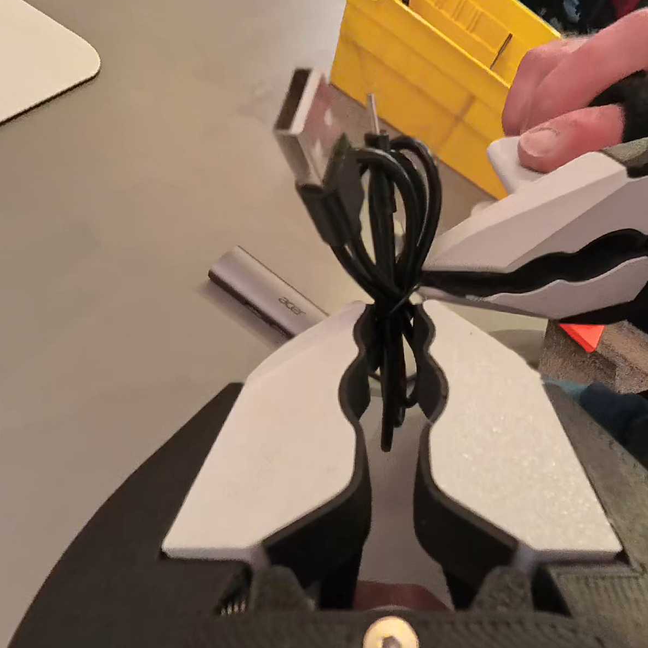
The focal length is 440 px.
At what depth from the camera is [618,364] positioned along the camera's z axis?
1.479 metres

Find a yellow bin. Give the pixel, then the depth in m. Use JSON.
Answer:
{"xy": [437, 55], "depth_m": 0.387}

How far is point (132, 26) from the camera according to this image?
411mm

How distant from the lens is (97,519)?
0.072 meters

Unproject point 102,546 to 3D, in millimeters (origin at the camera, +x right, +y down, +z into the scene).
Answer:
(-31, 32, 68)

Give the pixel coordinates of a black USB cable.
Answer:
(397, 214)

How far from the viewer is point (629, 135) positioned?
0.134m

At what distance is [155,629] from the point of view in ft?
0.186

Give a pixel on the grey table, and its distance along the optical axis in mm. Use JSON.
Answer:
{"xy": [95, 214], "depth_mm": 307}

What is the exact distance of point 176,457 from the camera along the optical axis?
81 millimetres

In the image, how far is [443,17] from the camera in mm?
538

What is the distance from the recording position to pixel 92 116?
0.347m

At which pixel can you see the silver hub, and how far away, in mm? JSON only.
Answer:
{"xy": [266, 294], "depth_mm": 300}

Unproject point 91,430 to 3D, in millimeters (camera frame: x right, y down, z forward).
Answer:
(-112, 54, 242)

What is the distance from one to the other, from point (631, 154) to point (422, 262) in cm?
6.9

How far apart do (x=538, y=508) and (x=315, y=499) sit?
0.035 meters
